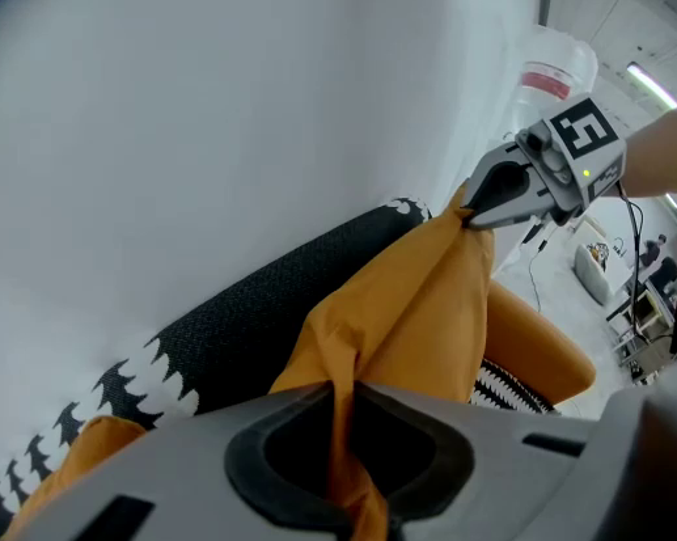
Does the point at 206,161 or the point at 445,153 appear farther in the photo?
the point at 445,153

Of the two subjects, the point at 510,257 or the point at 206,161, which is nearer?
the point at 206,161

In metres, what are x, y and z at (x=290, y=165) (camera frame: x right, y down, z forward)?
(-0.044, -0.097, 0.170)

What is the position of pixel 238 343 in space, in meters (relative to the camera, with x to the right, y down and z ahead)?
(-0.089, 0.064, 0.159)

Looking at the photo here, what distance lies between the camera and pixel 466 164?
2.304ft

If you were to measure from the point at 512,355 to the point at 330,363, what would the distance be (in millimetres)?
575

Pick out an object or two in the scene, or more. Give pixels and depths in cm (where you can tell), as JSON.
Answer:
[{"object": "wall", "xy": [186, 113]}, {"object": "backrest", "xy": [253, 317], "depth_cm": 17.3}]

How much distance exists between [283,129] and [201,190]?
8.1 cm

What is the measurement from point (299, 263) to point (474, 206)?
0.215 metres

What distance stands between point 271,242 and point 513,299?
1.845ft

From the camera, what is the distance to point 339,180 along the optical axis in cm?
23.3

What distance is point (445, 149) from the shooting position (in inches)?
18.35

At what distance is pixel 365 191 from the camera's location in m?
0.291

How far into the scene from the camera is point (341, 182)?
23.8cm

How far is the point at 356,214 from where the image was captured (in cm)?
30.6

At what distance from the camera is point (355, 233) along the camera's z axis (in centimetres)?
27.5

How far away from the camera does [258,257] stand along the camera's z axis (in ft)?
0.657

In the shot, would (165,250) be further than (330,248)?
No
